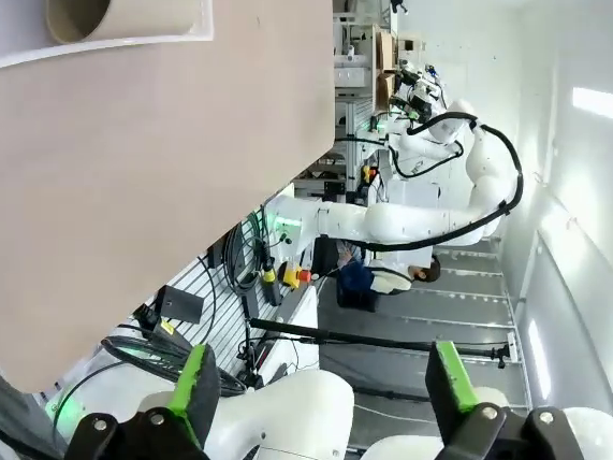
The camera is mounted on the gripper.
- Compare the depth of the tan cup at pixel (x=122, y=5) and the point at (x=571, y=255); which is closer to the camera? Answer in JSON.
- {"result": "tan cup at pixel (x=122, y=5)"}
- Let me know the depth of the point at (x=57, y=264). Give it in feet. Answer in JSON.
- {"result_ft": 1}
- Let me know the depth of the point at (x=420, y=428). Give it in feet. Answer in JSON.
- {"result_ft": 9}
- What distance separates the point at (x=602, y=11) from the camera? Give it in feet. Answer in JSON.
- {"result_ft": 7}
- Please tell me the depth of the point at (x=599, y=279) as seen from the camera. Give it in feet. Answer in JSON.
- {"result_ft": 7}
